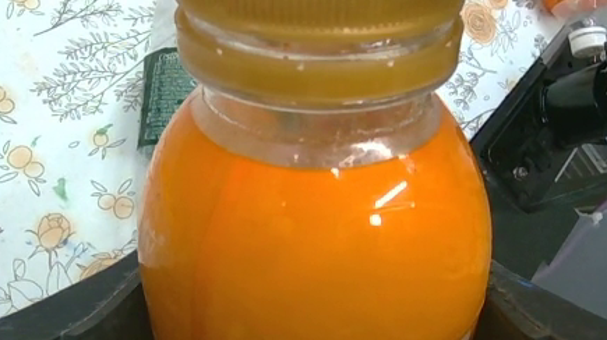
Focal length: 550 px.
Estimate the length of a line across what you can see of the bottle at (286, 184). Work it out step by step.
True size ≈ 5.6 cm
Endpoints: (147, 184), (482, 184)
Size in pixels = 482 - 147 = 335 px
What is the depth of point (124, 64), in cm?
33.0
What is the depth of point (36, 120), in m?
0.30
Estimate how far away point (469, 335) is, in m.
0.09
